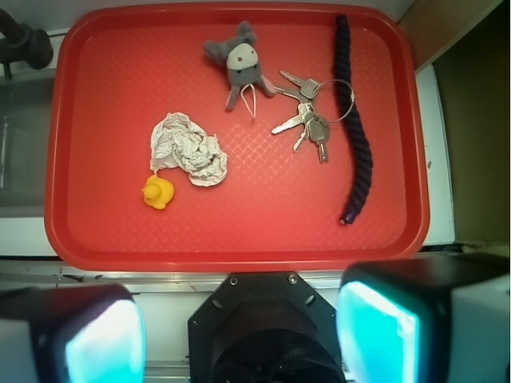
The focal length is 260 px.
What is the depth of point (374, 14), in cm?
30.0
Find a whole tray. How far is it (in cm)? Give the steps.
Location: (240, 231)
Edge pixels: (50, 140), (421, 134)
Span in pixels = √((421 − 50)² + (140 − 134)²) = 371 px
Real span ≈ 42.3 cm
Distance from the camera = focal length × real span ÷ span in pixels = 260 × 42.3 ÷ 371 = 29.6 cm
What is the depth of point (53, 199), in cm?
28.0
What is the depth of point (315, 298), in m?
0.266
